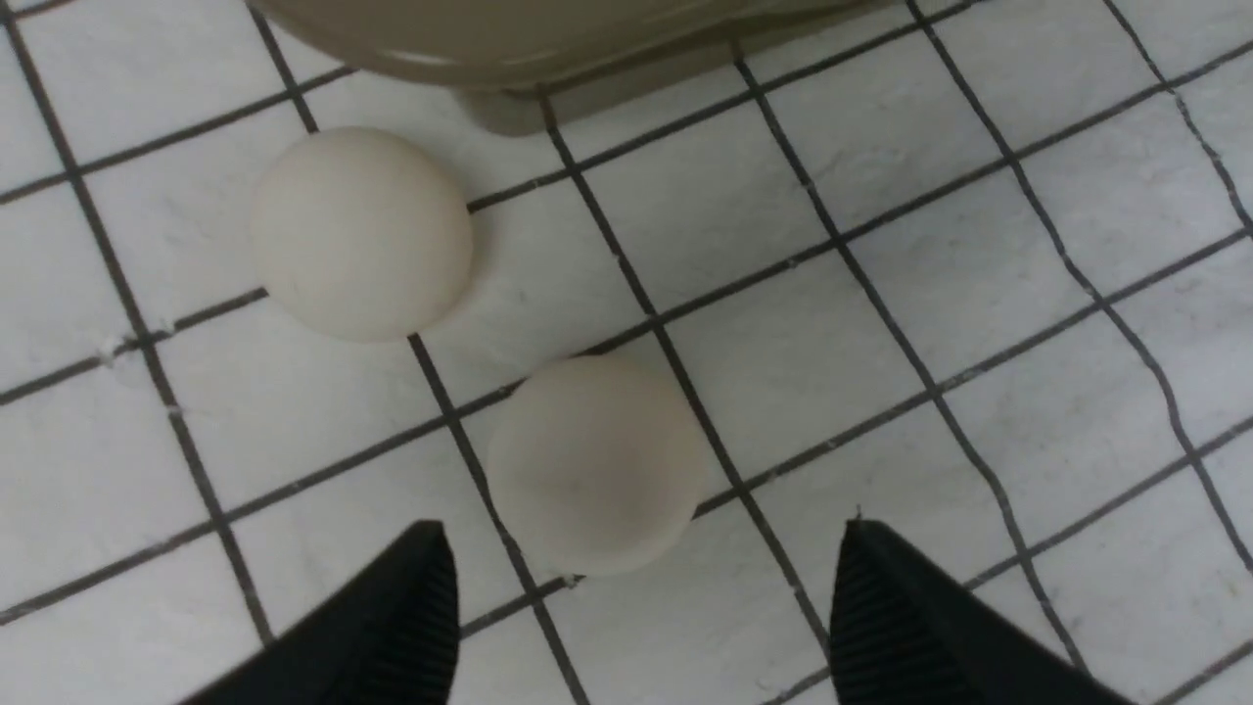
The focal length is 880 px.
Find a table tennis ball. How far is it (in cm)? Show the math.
Position in the image: (363, 238)
Edge pixels: (252, 235), (471, 235)
Apparent span = 471 - 252 = 219 px
Actual span: about 4.1 cm
Depth = focal length * actual span / apparent span = 880 * 4.1 / 219 = 16.5 cm
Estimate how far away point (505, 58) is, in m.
0.107
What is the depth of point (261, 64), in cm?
19.7
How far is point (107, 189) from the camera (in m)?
0.186
